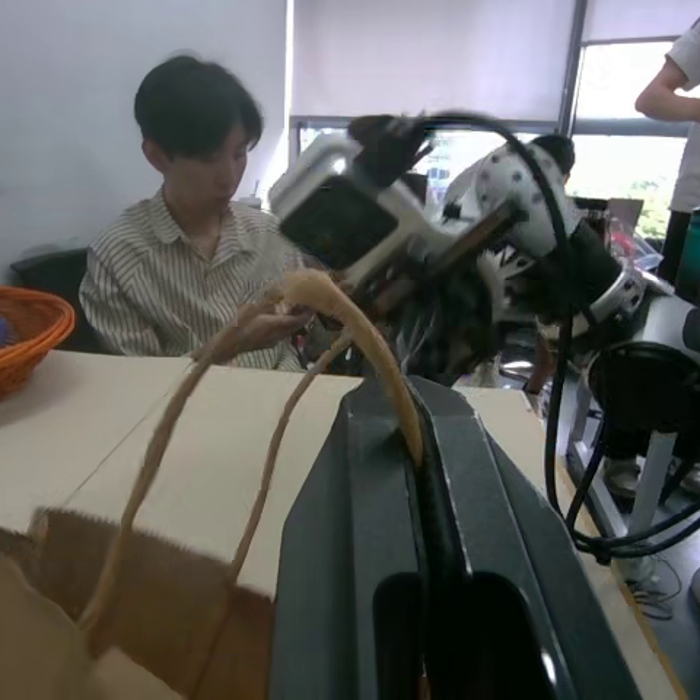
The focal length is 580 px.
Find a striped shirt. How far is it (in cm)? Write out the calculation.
Location: (153, 298)
Opposite edges: (130, 208), (224, 324)
Span in pixels = √((224 - 130)² + (324 - 208)²) = 149 px
Physical span ≈ 25.4 cm
Distance from the camera = focal length · physical span / span in pixels = 580 · 25.4 / 149 = 98.9 cm
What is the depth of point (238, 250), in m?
1.030
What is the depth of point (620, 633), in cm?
34.7
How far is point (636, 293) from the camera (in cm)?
34.7
